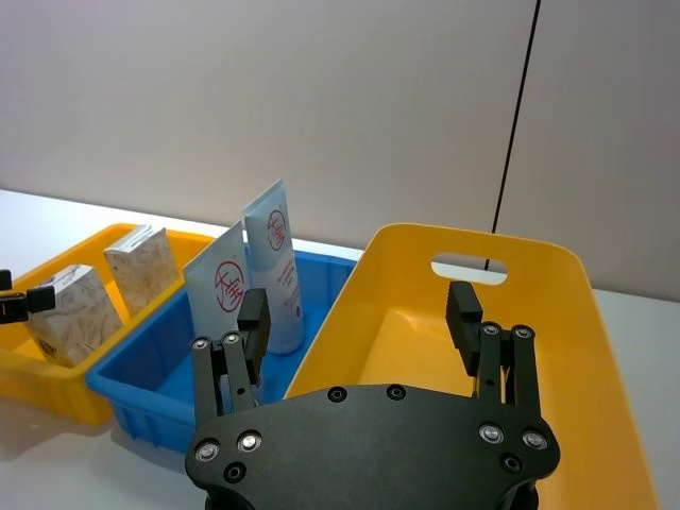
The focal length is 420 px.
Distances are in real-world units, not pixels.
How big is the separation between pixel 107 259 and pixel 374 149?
329 millimetres

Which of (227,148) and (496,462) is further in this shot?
(227,148)

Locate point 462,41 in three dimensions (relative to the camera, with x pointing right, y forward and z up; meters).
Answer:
(0.126, 0.432, 0.220)

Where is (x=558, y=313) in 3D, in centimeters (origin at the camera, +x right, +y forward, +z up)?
(19.9, 38.2, -5.6)

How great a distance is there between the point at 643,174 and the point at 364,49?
0.331 m

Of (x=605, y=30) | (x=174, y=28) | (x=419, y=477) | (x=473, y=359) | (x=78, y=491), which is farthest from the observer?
(x=174, y=28)

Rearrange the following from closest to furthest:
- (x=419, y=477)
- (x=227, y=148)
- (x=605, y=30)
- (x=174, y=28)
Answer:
(x=419, y=477)
(x=605, y=30)
(x=174, y=28)
(x=227, y=148)

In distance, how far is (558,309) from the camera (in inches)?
15.09

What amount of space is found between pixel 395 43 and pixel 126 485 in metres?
0.489

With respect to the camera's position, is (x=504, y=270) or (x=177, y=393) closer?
(x=177, y=393)

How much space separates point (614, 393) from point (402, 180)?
1.149 ft

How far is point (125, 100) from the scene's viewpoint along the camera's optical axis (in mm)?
619

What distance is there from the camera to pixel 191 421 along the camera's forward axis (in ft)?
0.946

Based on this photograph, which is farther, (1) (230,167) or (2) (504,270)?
(1) (230,167)

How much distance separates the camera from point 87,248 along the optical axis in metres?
0.475

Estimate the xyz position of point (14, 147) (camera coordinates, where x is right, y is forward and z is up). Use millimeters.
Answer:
(-600, 757, 194)

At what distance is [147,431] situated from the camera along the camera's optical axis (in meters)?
0.337

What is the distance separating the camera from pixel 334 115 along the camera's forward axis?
524 millimetres

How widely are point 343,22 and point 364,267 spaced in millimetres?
276

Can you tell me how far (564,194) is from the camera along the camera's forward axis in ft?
1.571

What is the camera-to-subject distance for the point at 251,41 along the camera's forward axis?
1.668 feet

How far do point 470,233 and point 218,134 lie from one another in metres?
0.386

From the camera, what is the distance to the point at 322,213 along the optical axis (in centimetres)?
61.1
